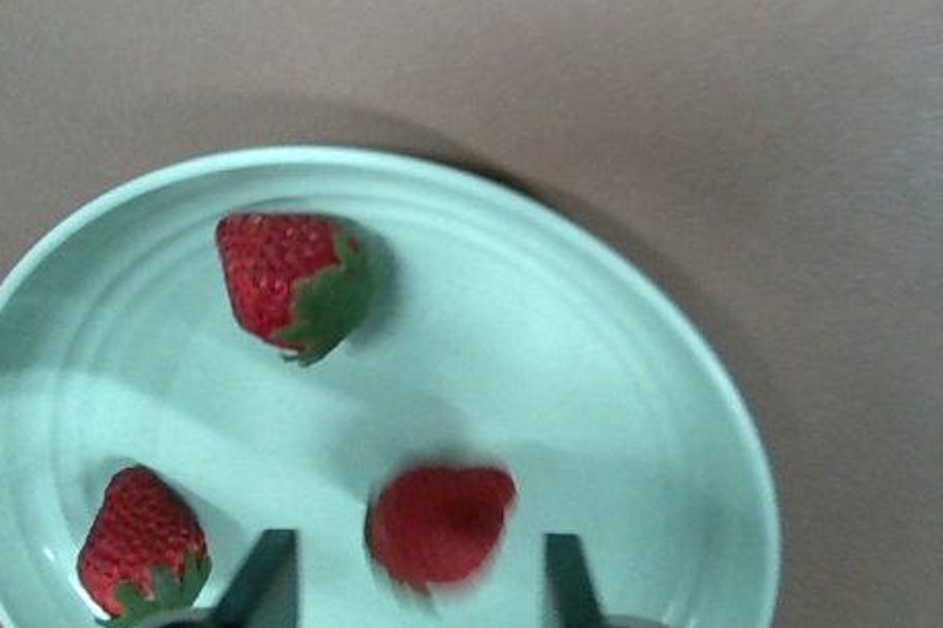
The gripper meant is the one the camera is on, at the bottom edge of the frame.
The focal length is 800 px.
Operator: For alignment with the plate at x=518, y=345, what lateral step should the arm take?
Options: 22 mm left | 22 mm right
Robot: 22 mm right
Operator: How much up-down offset separates the plate at x=518, y=345 from the TCP's approach line in the tool frame?
Options: 50 mm up | 50 mm down
Robot: 50 mm up
Operator: Checking: how far is the plate at x=518, y=345 from my camera right now?
Options: 187 mm | 113 mm | 68 mm
Robot: 187 mm
